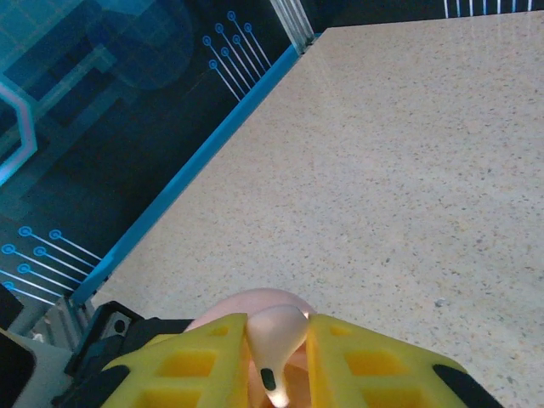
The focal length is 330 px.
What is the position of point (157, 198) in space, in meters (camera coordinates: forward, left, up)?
(0.666, 0.232, 0.018)

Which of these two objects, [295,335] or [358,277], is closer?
[295,335]

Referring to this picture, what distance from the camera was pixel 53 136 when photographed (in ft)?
1.740

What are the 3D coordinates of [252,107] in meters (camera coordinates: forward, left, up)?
(0.683, 0.042, 0.205)

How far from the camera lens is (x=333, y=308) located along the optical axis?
13.53 inches

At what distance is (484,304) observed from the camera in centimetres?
28.0

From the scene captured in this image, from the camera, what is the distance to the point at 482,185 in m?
0.340

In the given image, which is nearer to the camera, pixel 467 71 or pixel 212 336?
pixel 212 336

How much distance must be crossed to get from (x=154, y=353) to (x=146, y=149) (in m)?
0.621

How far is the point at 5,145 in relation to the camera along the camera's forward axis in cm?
49.6

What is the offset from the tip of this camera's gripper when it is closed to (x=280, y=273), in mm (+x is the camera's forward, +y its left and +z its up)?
(309, -8, -45)

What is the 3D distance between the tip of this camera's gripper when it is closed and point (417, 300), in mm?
258

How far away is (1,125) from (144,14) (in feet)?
0.932

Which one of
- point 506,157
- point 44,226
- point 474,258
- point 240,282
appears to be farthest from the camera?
point 44,226

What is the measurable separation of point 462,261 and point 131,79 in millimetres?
573

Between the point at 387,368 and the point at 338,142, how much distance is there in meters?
0.440

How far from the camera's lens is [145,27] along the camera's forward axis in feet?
1.858

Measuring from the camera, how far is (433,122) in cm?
41.9

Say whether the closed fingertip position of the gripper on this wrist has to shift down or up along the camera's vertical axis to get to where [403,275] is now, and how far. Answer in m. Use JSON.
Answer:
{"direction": "down", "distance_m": 0.033}

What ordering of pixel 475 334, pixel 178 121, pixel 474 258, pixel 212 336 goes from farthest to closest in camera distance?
pixel 178 121
pixel 474 258
pixel 475 334
pixel 212 336

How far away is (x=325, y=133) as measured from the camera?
510 mm

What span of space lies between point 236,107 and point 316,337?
696mm

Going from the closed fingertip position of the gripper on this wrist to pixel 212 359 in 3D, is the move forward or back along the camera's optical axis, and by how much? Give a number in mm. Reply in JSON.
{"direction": "back", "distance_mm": 24}

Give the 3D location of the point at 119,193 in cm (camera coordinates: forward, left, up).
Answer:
(62.5, 29.0, 2.7)

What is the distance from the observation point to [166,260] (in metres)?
0.524

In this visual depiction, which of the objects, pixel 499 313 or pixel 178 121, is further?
pixel 178 121

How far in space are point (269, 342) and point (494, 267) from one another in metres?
0.291
